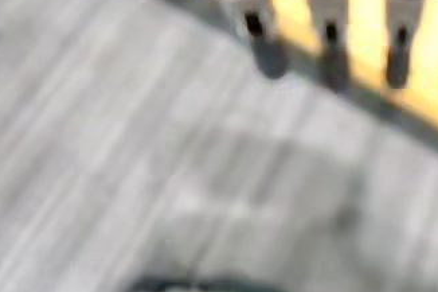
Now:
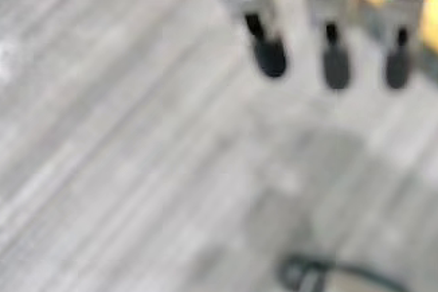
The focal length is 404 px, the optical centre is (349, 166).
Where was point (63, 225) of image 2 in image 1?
out of view
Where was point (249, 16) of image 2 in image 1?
on the gripper
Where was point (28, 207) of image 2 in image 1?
out of view
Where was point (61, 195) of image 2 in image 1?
out of view
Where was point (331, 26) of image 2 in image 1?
on the gripper
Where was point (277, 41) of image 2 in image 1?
on the gripper
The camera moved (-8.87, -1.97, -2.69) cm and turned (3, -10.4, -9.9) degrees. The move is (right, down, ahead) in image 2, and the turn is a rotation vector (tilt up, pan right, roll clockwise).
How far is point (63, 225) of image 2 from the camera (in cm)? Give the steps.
Match in image 1: out of view, so can't triangulate
Depth ≈ 51.3 cm
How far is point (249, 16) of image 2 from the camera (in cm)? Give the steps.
Match in image 1: it moves with the camera, so can't triangulate
Depth ≈ 14.6 cm
